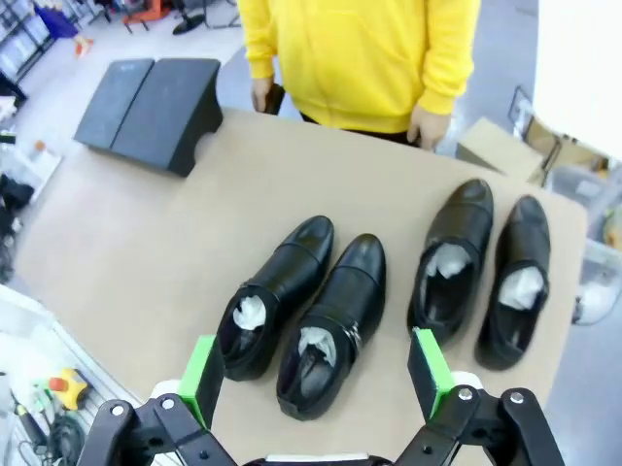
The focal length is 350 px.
Input: What width must the gripper clear to close on the shoe at <333, 330>? Tell me briefly.
Output: Maybe 8.1 centimeters.
Input: Please report the distance between the lens and the shoe at <333, 330>. Tell me briefly.
Output: I'd say 40.1 centimeters.
